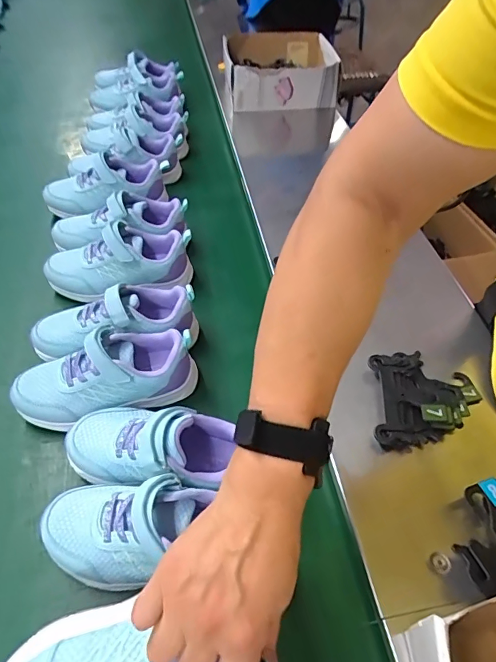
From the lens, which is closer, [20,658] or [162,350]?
[20,658]

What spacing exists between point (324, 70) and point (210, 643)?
3.184ft

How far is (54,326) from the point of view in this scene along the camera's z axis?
20.06 inches

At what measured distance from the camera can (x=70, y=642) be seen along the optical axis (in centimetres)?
28.9

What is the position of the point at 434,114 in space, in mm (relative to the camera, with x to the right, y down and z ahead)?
(93, -108, 219)

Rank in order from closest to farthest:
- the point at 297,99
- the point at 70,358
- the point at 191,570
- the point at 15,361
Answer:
the point at 191,570 < the point at 70,358 < the point at 15,361 < the point at 297,99

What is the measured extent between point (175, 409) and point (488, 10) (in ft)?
1.108

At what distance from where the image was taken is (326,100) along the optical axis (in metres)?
0.940

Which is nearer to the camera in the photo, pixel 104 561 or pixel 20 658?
pixel 20 658

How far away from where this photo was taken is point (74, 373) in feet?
1.488

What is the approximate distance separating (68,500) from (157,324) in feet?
0.649

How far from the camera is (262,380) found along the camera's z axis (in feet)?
0.946

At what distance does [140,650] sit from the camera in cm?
27.6

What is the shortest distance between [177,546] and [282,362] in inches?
5.18

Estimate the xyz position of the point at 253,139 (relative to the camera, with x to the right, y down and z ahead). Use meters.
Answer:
(0.012, -0.423, 0.975)

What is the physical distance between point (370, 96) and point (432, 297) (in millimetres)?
1260

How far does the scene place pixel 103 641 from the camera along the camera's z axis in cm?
28.3

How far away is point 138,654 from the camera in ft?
0.901

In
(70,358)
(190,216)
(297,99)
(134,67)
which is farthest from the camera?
(134,67)

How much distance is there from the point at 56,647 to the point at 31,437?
225mm

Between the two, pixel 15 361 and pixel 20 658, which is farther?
pixel 15 361

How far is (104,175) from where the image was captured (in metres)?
0.692

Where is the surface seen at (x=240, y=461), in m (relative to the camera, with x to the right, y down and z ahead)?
(-0.005, 0.082, 0.279)
